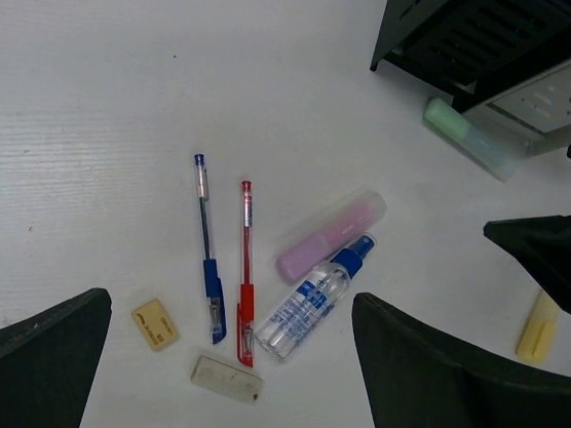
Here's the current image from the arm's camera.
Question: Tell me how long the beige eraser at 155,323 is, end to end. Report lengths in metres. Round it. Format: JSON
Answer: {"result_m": 0.03}

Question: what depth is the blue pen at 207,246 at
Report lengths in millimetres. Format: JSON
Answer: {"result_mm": 312}

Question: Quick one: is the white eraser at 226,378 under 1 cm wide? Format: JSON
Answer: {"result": false}

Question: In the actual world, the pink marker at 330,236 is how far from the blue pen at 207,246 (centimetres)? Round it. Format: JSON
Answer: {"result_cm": 10}

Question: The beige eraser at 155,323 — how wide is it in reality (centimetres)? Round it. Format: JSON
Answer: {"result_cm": 2}

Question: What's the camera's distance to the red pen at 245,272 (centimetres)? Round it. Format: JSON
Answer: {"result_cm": 32}

